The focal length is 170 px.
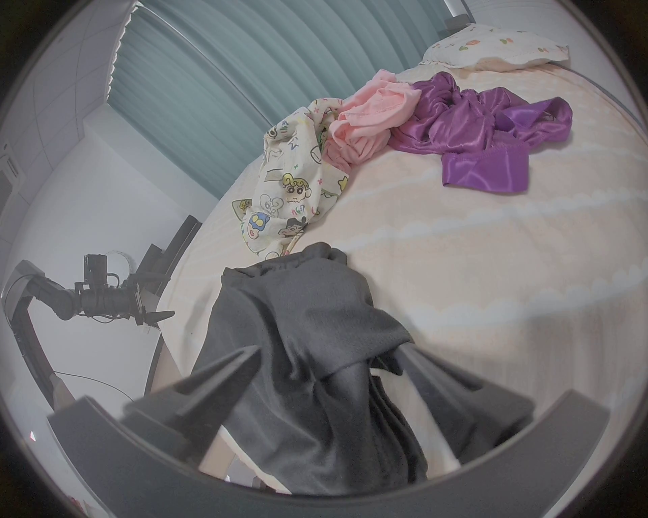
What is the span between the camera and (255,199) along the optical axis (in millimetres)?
253

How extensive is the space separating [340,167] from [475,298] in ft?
0.796

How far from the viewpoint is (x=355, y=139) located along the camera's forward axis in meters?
0.222

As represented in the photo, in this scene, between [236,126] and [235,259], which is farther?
[236,126]

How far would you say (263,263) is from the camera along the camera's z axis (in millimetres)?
235

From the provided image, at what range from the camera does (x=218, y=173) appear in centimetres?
195.0

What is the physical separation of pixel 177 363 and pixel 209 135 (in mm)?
2193

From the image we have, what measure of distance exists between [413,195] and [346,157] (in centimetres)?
13.5

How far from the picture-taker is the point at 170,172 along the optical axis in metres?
1.796

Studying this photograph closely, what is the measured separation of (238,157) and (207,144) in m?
0.436

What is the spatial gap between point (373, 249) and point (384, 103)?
0.188 metres

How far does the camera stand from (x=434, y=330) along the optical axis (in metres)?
0.098

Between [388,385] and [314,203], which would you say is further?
[314,203]

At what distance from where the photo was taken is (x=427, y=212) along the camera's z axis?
14.5 centimetres

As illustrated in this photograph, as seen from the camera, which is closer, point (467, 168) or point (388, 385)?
point (388, 385)

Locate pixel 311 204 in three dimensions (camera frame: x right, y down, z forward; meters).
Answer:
(-0.016, -0.072, 0.222)

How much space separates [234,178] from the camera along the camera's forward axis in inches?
78.89

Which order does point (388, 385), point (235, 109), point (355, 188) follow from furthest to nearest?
point (235, 109), point (355, 188), point (388, 385)

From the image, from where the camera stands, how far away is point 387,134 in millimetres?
225

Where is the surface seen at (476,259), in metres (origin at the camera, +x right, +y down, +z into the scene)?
(0.109, 0.000, 0.101)

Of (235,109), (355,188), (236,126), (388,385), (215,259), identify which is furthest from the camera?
(236,126)

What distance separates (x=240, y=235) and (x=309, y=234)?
0.258 meters

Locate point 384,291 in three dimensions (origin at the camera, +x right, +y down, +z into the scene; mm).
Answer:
(49, 25, 134)
